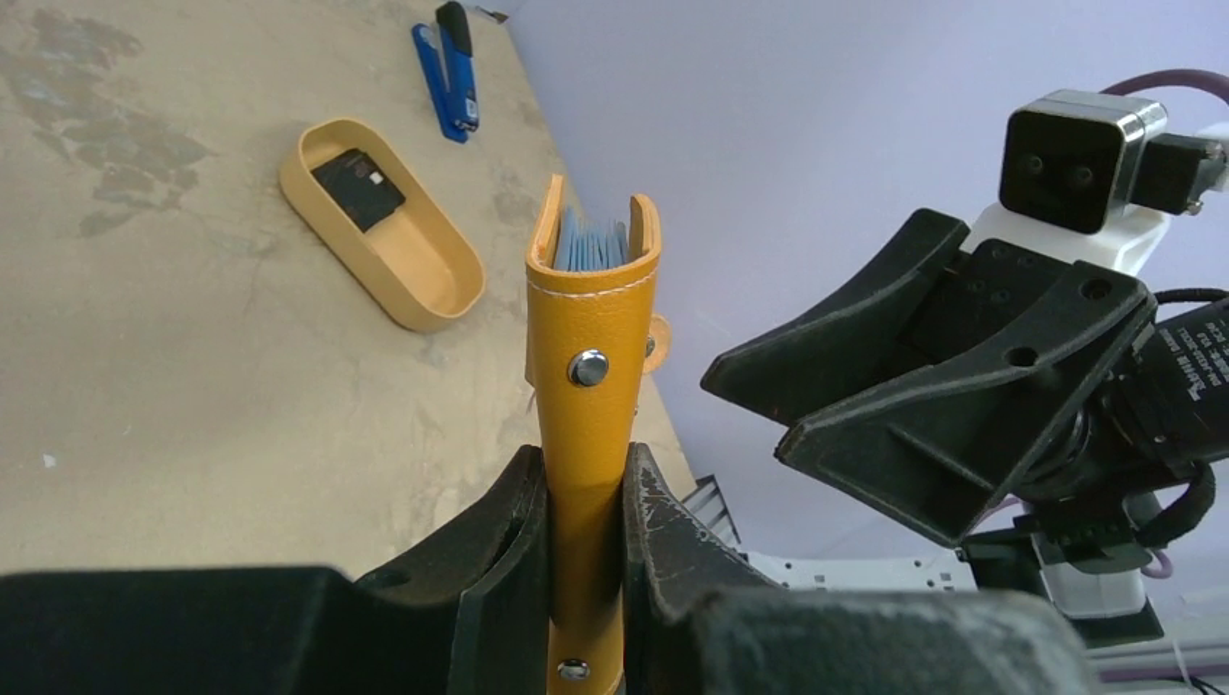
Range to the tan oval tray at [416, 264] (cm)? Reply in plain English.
The depth of the tan oval tray at [416, 264] is 57cm.
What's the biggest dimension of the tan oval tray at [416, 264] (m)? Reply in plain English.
In real life, the tan oval tray at [416, 264] is about 0.20m long.
